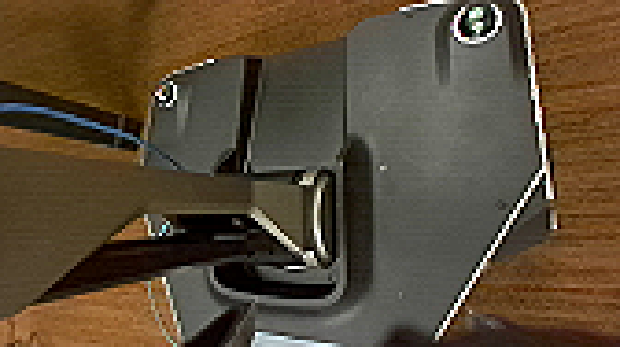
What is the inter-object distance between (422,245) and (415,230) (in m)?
0.019

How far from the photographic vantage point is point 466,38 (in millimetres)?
420

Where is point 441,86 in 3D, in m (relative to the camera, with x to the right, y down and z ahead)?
(0.169, -0.112, 0.430)

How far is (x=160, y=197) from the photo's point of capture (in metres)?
0.218

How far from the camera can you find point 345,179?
447 millimetres

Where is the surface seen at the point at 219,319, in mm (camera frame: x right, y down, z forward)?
(-31, 50, 113)

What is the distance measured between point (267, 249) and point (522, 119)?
32.2 centimetres

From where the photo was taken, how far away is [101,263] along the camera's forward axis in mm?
194

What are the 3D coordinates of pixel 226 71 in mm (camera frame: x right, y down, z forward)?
(-148, -182, 599)

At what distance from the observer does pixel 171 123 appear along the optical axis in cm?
63.1

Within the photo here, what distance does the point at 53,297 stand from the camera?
0.176 meters

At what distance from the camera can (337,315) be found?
415 millimetres

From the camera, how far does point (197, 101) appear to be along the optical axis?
615mm

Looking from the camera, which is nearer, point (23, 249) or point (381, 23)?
point (23, 249)

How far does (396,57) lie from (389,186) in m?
0.183

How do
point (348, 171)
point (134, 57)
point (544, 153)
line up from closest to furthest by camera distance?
1. point (544, 153)
2. point (348, 171)
3. point (134, 57)

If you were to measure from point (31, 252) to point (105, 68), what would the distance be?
99.8 cm

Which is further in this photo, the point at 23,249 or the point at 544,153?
the point at 544,153

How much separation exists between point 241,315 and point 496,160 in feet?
1.212

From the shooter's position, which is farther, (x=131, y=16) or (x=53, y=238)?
(x=131, y=16)

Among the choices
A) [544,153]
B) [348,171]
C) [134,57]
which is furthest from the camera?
[134,57]

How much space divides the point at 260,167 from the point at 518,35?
1.305 ft

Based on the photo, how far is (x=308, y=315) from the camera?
0.429 metres
